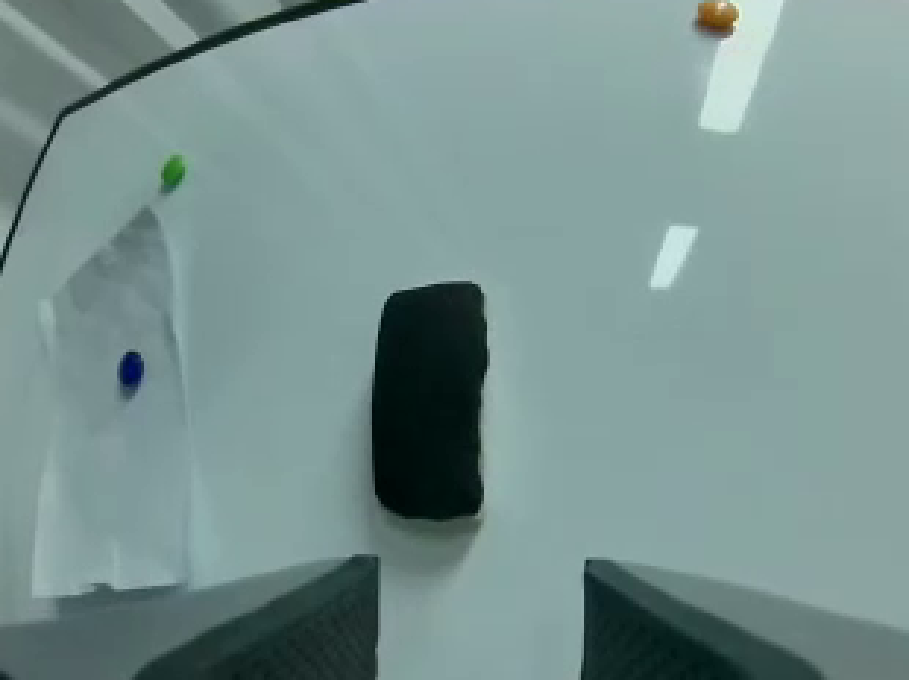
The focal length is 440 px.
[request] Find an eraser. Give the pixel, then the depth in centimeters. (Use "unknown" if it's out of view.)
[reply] 429,403, 20.2 cm
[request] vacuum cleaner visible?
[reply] No
